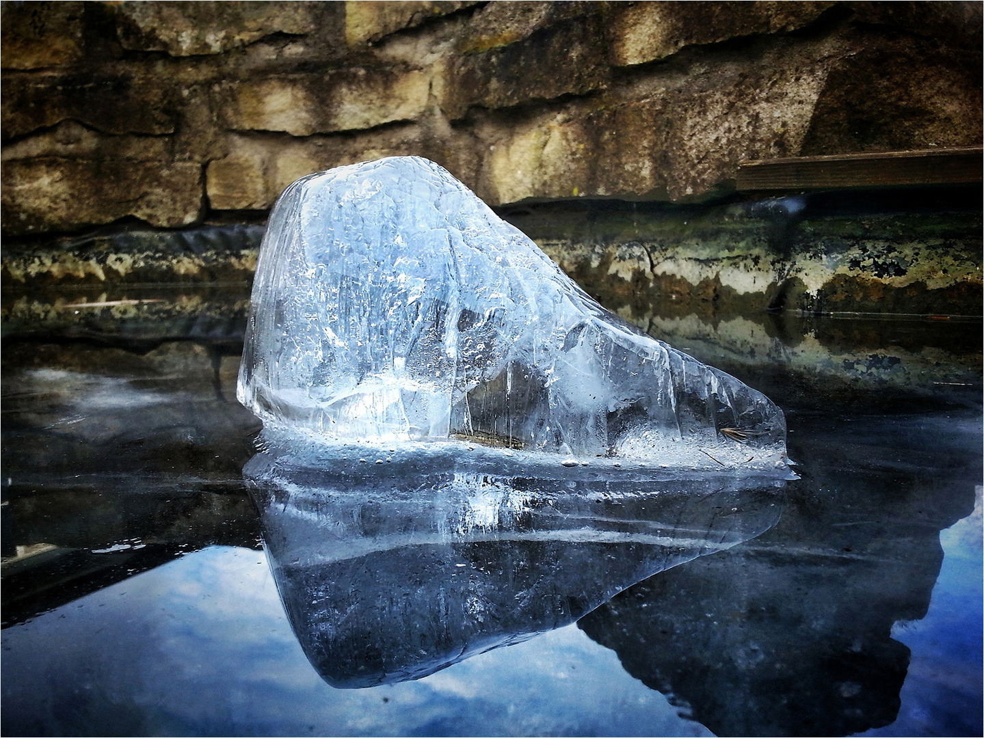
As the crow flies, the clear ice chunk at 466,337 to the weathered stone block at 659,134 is 68 cm.
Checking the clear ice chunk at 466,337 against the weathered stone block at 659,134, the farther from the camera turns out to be the weathered stone block.
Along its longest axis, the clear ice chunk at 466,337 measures 33 cm.
